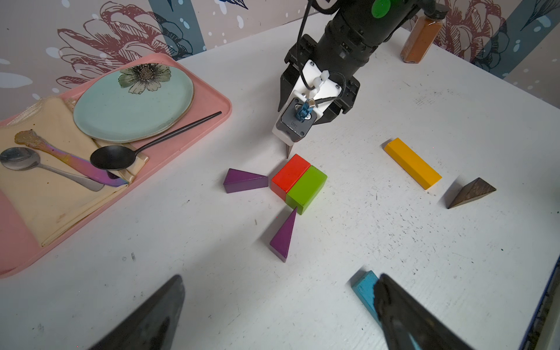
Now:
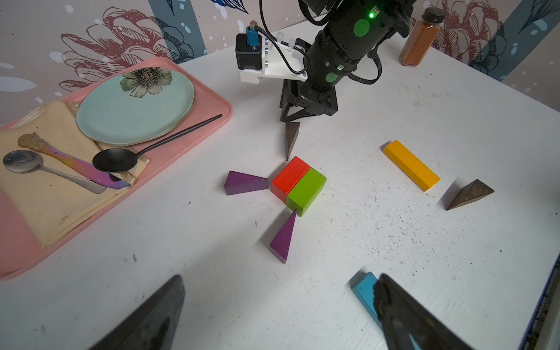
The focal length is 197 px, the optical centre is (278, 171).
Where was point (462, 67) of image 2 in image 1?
[464, 64]
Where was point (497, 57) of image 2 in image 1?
[499, 55]
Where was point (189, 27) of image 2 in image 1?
[188, 23]
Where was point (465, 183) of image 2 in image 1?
[466, 182]
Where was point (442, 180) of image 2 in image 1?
[443, 178]
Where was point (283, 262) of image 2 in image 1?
[283, 260]
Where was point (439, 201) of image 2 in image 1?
[440, 200]
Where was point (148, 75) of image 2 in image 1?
[146, 72]
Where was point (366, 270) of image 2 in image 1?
[366, 268]
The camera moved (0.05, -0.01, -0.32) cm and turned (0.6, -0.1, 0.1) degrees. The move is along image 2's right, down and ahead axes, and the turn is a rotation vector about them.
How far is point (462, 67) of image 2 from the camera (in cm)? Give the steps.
Same point in image 1: (464, 64)
Lens distortion: small, but non-square pixels can throw off triangulation
Depth by eye ~ 51.2 cm
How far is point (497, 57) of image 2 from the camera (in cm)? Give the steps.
Same point in image 1: (499, 55)
Lens distortion: small, but non-square pixels can throw off triangulation
Depth by eye ~ 51.6 cm
